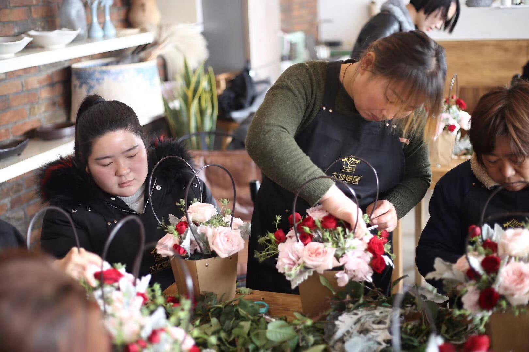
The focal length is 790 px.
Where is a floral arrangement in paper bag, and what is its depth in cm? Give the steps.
Pixel: (325, 248)
Edge pixels: (258, 242), (391, 255)
Span in pixels = sqrt((391 - 258)^2 + (255 - 242)^2) = 134 px
Real span ≈ 38.7 cm
Depth = focal length * real span / span in pixels = 790 * 38.7 / 134 = 228.2 cm
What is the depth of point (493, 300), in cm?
207.0
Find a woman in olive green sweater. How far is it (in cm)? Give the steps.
Pixel: (345, 130)
Edge pixels: (247, 286), (434, 41)
Span in pixels = sqrt((434 - 247)^2 + (286 - 41)^2) = 308 px
Real span ≈ 102.1 cm
Depth = focal length * real span / span in pixels = 790 * 102.1 / 308 = 261.9 cm
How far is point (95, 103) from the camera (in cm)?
286.7
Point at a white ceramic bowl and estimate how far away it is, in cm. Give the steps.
Pixel: (53, 37)
Edge pixels: (26, 34), (76, 35)
Span in pixels = sqrt((76 - 26)^2 + (35 - 34)^2) = 50 px
Real span ≈ 24.9 cm
Depth = focal length * real span / span in pixels = 790 * 24.9 / 50 = 393.4 cm
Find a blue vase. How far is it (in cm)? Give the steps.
Pixel: (108, 23)
Edge pixels: (107, 3), (109, 37)
Span in pixels = sqrt((109 - 107)^2 + (37 - 3)^2) = 34 px
Real span ≈ 19.8 cm
Depth = focal length * real span / span in pixels = 790 * 19.8 / 34 = 460.1 cm
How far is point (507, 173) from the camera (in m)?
2.532
